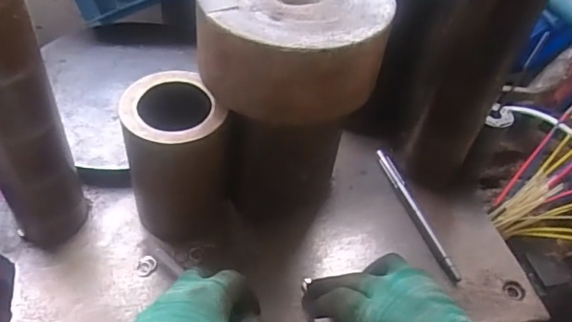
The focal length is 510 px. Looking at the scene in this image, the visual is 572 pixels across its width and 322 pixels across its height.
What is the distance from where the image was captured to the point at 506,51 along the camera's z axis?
0.441 meters

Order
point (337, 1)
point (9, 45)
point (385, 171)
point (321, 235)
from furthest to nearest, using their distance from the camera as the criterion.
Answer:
point (385, 171) → point (321, 235) → point (337, 1) → point (9, 45)

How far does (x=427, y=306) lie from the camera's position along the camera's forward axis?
1.232 feet

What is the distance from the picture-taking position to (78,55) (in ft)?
2.023

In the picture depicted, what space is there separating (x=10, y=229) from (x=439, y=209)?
42.4 cm

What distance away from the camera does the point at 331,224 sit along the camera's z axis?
1.683 ft

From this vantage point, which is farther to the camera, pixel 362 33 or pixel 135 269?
pixel 135 269

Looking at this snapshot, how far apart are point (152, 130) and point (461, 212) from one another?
329 millimetres

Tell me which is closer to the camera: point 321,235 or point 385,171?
point 321,235

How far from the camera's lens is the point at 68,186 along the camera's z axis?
0.448 metres

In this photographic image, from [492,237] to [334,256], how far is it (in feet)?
0.543

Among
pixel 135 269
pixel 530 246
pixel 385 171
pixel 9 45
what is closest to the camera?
pixel 9 45

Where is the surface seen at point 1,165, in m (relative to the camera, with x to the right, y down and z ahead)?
(-0.224, 0.003, 0.387)

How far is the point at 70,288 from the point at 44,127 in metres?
0.146

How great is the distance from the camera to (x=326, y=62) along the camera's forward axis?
0.340 meters

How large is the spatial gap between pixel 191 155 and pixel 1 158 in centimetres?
15.0

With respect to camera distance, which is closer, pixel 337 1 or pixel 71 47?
pixel 337 1

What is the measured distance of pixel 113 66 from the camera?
612 millimetres

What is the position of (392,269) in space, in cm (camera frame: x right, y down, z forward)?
(8.5, 8.7, 41.5)

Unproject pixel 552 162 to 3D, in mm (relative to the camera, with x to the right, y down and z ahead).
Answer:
(319, 2, 631)

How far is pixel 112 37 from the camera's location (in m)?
0.645

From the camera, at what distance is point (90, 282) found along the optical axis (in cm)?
44.2

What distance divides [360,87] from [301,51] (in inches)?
2.79
